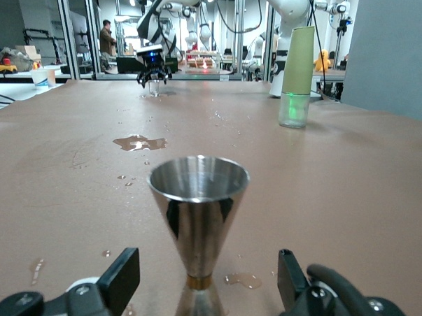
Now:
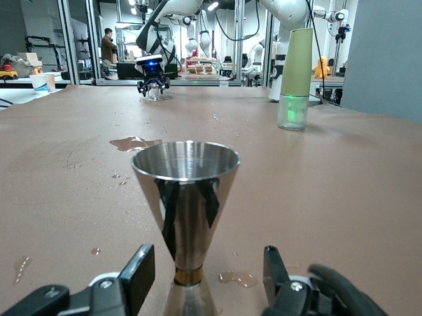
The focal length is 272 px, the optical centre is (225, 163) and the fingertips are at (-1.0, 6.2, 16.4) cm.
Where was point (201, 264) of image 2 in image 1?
[211, 271]
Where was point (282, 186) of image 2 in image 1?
[284, 186]
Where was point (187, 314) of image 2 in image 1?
out of view
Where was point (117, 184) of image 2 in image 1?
[123, 185]
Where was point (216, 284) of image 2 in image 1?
[222, 286]
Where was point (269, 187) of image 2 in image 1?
[271, 187]
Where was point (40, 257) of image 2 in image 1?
[54, 259]
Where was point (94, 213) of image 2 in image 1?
[102, 215]
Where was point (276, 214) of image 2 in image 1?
[278, 215]
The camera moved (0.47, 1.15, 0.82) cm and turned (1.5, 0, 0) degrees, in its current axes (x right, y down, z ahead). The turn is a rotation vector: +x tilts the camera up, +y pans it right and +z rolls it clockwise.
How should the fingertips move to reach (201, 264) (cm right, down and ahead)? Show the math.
In image 1: (211, 271)
Lens distortion: small
Without the rotation = (211, 271) rotated by (-1.5, 0, 0) degrees = (211, 279)
Parallax in y = 279 - 264 = 15 px
Pixels from centre = 279 - 163 = 116 px
Depth = (focal length · move down - pixels from centre · move ahead) / parallax = (272 · 1.15 - 116 · 0.82) / 15 = (312.8 - 95.12) / 15 = 217.68 / 15 = 14.5 cm
Right of the camera = (x - centre x) · depth / focal length = (201 - 225) · 14.5 / 272 = -1.3 cm
Down from the camera = (y - centre y) · depth / focal length = (264 - 163) · 14.5 / 272 = 5.4 cm
From the fingertips = (right, down, depth) - fingertips = (-1.3, 5.4, 14.5) - (-1.0, 6.2, 16.4) = (-0.3, -0.8, -1.9) cm
Between the fingers? maybe
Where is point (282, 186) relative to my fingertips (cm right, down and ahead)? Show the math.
In image 1: (284, 186)
Lens distortion: small
Without the rotation = (284, 186) rotated by (-1.5, 0, 0) degrees = (284, 193)
Parallax in y = 193 - 186 = 7 px, too small to triangulate
Estimated depth ≈ 37.2 cm
Right of the camera = (x - centre x) · depth / focal length = (282 - 225) · 37.2 / 272 = 7.8 cm
Down from the camera = (y - centre y) · depth / focal length = (186 - 163) · 37.2 / 272 = 3.1 cm
From the fingertips = (right, down, depth) - fingertips = (7.8, 3.1, 37.2) - (-1.0, 6.2, 16.4) = (8.8, -3.1, 20.8) cm
Between the fingers? no
